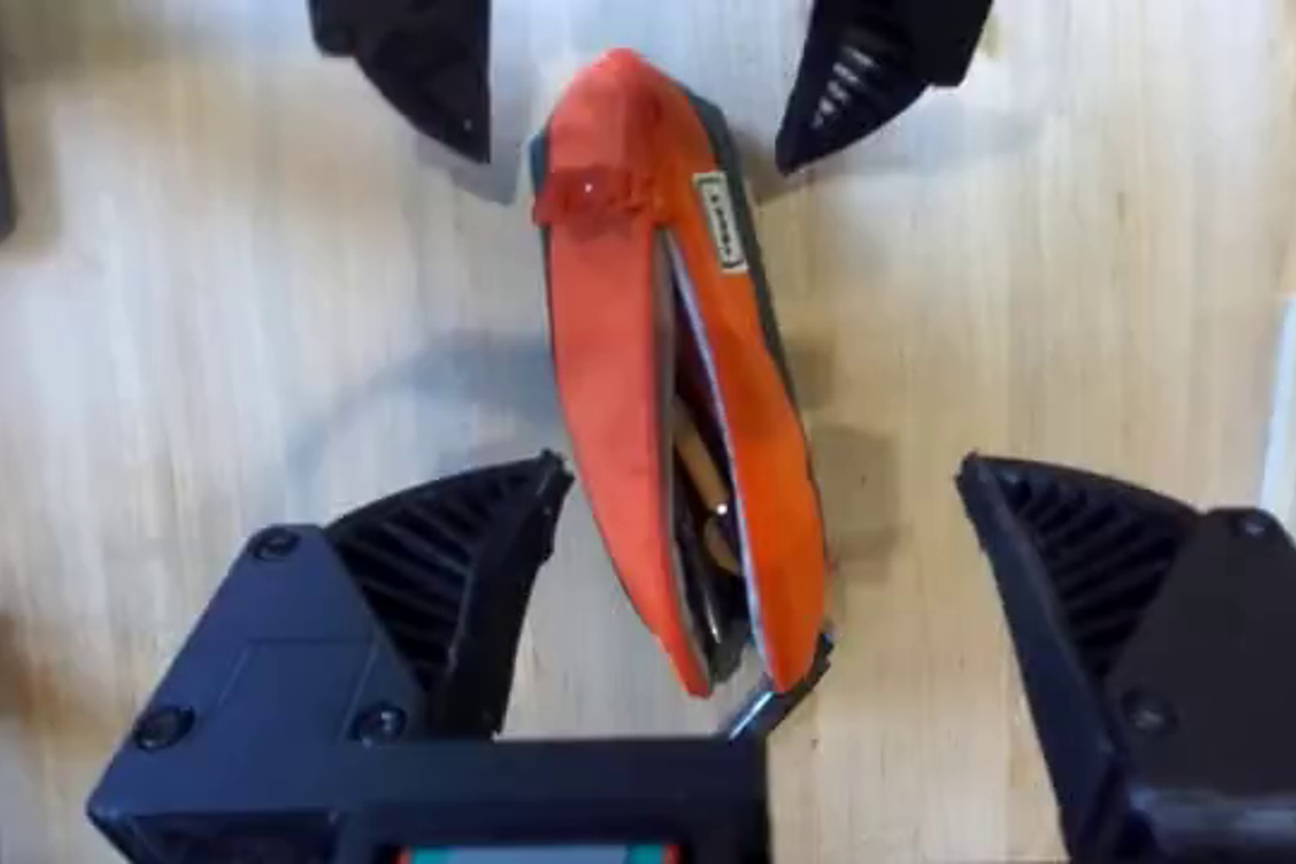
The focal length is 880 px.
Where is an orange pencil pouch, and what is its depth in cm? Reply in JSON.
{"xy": [663, 361], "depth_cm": 28.4}
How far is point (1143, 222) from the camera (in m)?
0.405
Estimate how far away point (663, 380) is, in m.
0.284
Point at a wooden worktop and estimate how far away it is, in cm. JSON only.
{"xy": [195, 313], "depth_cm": 32.9}
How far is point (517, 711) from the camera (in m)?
0.368
